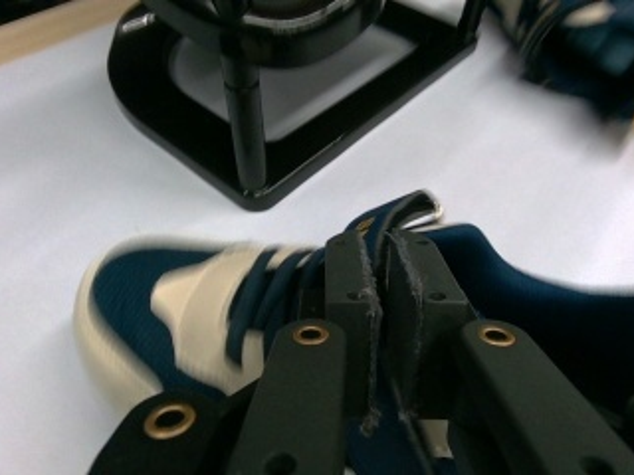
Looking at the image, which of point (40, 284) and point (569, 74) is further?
point (569, 74)

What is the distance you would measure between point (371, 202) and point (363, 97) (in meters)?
0.091

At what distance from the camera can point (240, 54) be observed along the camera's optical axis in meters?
0.176

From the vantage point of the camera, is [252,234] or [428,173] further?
[428,173]

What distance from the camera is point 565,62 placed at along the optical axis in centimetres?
32.1

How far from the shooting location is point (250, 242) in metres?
0.240

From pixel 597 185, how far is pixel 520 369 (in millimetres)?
268

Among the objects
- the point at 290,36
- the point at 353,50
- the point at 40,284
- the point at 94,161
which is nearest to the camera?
the point at 290,36

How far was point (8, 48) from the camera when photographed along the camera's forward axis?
0.344 metres

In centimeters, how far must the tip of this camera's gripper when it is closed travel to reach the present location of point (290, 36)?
11.3

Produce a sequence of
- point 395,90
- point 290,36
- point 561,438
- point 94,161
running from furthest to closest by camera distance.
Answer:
point 395,90
point 94,161
point 290,36
point 561,438

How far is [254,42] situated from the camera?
172mm

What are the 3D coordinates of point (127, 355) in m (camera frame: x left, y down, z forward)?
(0.072, 0.045, 0.168)

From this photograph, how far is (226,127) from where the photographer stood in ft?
0.905

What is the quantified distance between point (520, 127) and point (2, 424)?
342 mm

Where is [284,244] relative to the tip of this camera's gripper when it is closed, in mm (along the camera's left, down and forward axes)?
(33, -4, 127)

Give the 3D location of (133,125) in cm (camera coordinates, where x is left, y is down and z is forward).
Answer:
(12.2, -7.5, 29.2)

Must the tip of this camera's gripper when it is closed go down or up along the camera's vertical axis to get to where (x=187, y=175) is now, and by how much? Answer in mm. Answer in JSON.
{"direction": "up", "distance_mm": 46}

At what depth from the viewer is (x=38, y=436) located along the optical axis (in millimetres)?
180

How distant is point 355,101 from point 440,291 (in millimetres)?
245

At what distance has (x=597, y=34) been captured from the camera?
0.297m

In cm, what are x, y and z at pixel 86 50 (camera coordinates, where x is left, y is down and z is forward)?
(18.1, -14.7, 34.6)

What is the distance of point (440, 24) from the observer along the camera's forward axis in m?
0.375

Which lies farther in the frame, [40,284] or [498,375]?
[40,284]

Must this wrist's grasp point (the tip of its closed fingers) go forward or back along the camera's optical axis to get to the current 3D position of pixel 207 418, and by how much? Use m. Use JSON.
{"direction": "back", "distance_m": 0.055}

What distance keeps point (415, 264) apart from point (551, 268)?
0.594ft
